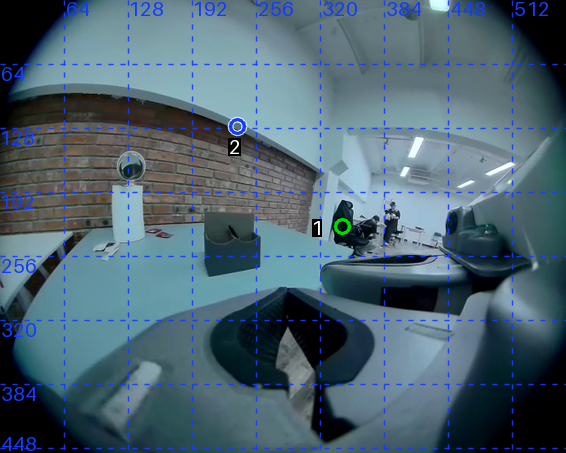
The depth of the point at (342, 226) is 238.8 centimeters.
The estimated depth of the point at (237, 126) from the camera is 71.4 centimeters.
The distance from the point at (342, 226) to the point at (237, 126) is 228.3 centimeters.
